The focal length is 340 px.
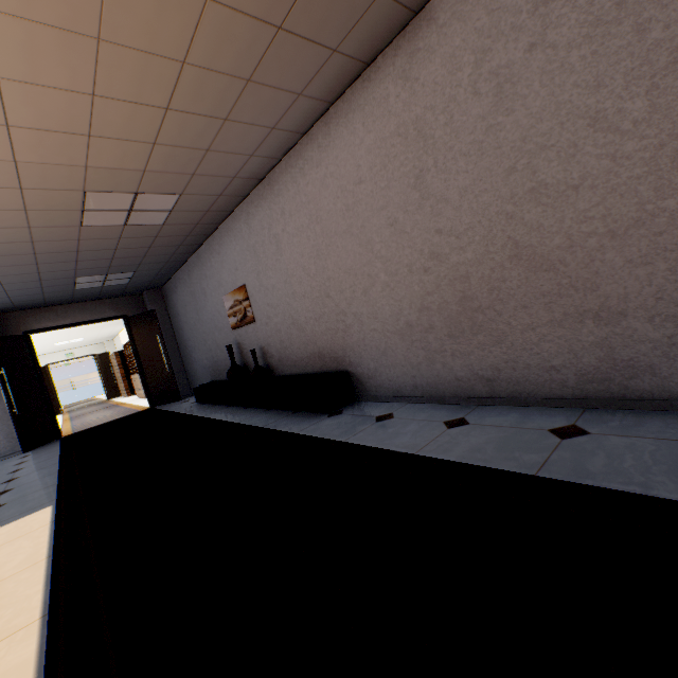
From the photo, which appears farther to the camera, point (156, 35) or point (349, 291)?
point (349, 291)

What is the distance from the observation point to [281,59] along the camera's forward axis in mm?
2566

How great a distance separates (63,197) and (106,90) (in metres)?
1.76

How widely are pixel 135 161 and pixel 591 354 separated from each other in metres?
4.23

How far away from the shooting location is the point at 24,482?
4395mm

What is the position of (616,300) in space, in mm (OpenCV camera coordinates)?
(1657, -231, 2027)

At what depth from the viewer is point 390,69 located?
2.75 m

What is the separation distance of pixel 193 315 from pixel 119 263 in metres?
1.86

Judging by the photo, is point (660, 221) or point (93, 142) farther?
point (93, 142)

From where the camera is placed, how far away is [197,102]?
2.77m

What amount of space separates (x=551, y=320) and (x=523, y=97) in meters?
1.43

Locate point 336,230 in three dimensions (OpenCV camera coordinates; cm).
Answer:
(-3, -117, 364)

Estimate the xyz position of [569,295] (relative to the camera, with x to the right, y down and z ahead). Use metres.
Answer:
(1.49, -0.28, 2.20)

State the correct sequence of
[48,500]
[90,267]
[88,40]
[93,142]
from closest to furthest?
1. [88,40]
2. [93,142]
3. [48,500]
4. [90,267]

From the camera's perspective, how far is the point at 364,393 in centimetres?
392

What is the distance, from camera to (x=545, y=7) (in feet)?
6.41

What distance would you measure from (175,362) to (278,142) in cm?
709

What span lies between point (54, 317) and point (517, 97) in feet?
31.9

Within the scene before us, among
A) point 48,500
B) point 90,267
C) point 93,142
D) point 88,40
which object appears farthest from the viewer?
point 90,267

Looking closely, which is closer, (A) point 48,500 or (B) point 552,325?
(B) point 552,325

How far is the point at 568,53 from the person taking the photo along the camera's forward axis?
1926mm

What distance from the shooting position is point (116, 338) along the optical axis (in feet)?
56.2

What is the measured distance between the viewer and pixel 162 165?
3.52 m
